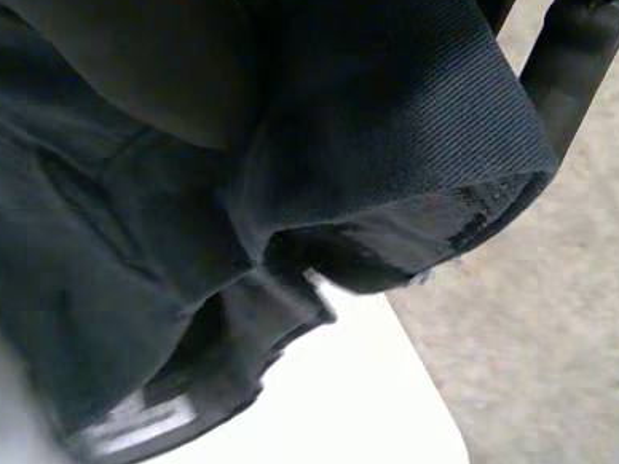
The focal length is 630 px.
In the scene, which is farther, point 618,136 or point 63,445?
point 618,136

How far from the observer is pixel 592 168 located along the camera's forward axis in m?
0.687

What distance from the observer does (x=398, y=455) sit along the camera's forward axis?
673 millimetres

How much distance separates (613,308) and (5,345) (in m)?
0.625

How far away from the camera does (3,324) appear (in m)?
0.376

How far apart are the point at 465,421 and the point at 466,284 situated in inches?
7.27

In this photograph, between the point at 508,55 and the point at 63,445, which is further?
the point at 508,55

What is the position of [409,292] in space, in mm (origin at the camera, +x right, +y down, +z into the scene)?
(128, 77, 813)

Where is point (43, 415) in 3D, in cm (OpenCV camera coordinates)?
(-15.3, 10.5, 37.6)

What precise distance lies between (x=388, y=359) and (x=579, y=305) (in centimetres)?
23.2

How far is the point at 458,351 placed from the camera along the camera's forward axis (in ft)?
2.645

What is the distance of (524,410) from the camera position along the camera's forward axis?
31.09 inches

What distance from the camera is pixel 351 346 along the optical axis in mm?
694

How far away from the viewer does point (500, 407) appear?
0.802 meters

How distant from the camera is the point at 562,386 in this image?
762 mm

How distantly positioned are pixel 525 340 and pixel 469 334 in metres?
0.067

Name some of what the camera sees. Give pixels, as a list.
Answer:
- garment [144, 120]
